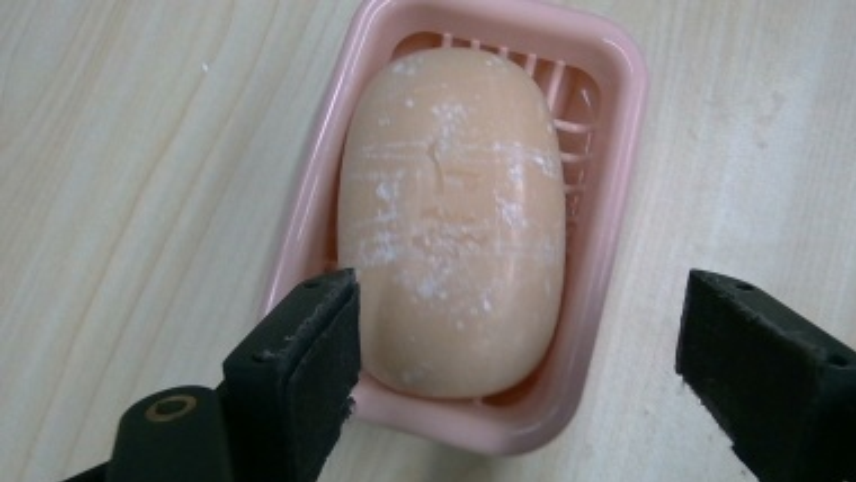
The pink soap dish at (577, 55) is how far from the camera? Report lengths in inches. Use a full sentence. The pink soap dish at (577, 55) sits 5.5 inches from the camera.
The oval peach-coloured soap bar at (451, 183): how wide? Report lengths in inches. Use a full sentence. The width across the oval peach-coloured soap bar at (451, 183) works out to 2.2 inches.
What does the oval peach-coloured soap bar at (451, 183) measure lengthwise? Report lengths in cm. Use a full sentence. The physical length of the oval peach-coloured soap bar at (451, 183) comes to roughly 8.8 centimeters.
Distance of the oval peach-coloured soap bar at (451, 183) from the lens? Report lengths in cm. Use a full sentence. The distance between the lens and the oval peach-coloured soap bar at (451, 183) is 11.6 centimeters.
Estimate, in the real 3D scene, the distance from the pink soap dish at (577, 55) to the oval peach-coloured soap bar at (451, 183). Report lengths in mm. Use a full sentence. The 3D distance between the pink soap dish at (577, 55) and the oval peach-coloured soap bar at (451, 183) comes to 59 millimeters.
